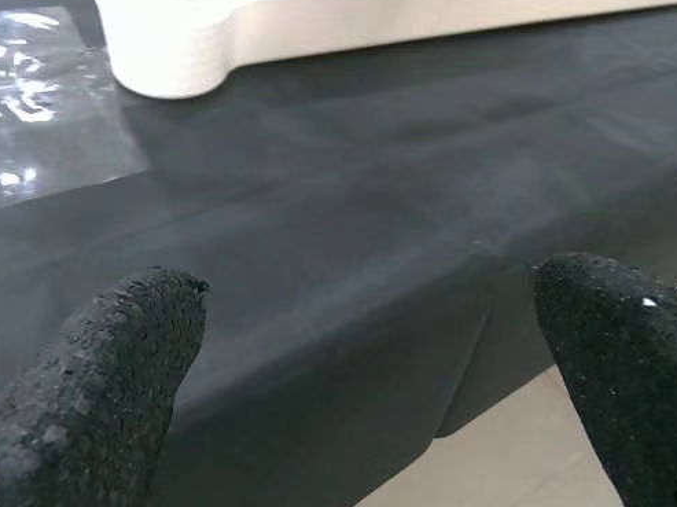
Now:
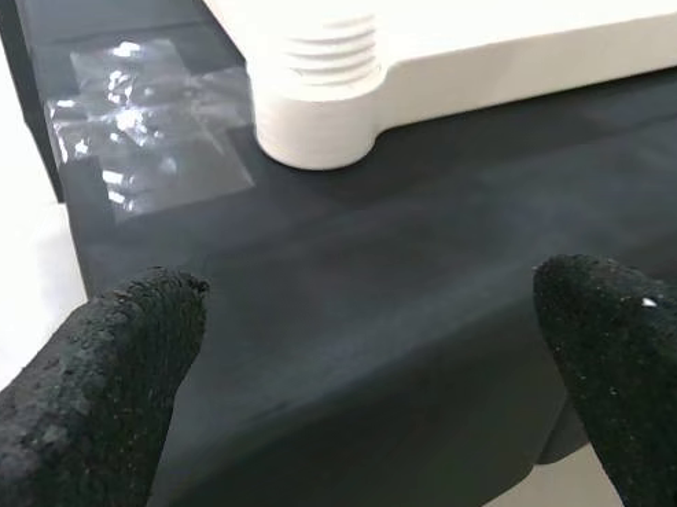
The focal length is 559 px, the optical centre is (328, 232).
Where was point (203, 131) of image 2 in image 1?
[99, 108]
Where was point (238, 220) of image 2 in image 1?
[133, 205]
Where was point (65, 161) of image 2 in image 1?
out of view
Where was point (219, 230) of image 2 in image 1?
[111, 216]
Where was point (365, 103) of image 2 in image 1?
moved
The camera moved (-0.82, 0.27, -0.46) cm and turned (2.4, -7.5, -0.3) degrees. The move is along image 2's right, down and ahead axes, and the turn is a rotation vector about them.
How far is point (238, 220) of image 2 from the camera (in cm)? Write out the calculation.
Same point in image 1: (133, 205)
Lens distortion: small
With the camera's turn undone = (133, 205) rotated by (-2.4, 7.5, 0.3) degrees = (212, 228)
Parallax in x = 212 - 238 = -26 px
Pixels from centre = 212 - 328 = -116 px
Depth = (focal length * move right - pixels from centre * move ahead) / parallax = (559 * (-0.82) - (-116) * (-0.46)) / (-26) = (-458.38 - 53.36) / (-26) = -511.74 / (-26) = 19.7 cm
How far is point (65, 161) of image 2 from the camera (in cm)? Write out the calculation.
Same point in image 1: out of view, so can't triangulate
Depth by eye ~ 21.9 cm
